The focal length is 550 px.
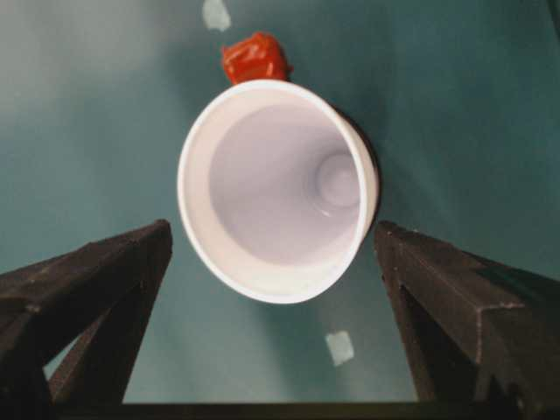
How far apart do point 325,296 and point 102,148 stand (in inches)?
5.61

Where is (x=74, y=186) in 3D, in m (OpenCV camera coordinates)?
(-0.118, -0.027, 0.296)

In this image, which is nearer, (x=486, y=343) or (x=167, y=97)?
(x=486, y=343)

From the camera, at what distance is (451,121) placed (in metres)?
0.271

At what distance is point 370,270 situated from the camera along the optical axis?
0.289 metres

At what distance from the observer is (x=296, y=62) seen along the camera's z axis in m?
0.273

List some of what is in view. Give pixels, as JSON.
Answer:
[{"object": "cup", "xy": [277, 188]}]

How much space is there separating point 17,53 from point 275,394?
0.754ft

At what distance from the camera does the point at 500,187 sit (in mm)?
275

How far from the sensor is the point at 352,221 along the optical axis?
255 millimetres

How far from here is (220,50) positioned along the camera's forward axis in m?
0.275

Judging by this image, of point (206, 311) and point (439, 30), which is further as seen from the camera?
point (206, 311)

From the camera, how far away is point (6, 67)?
0.287 metres

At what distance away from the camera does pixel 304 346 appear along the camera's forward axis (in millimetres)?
299

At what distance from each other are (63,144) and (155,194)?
0.057 meters

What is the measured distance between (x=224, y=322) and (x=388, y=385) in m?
0.096

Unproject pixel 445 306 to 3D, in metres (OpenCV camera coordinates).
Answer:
(0.023, 0.010, 0.081)

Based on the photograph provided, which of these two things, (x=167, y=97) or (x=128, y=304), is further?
(x=167, y=97)
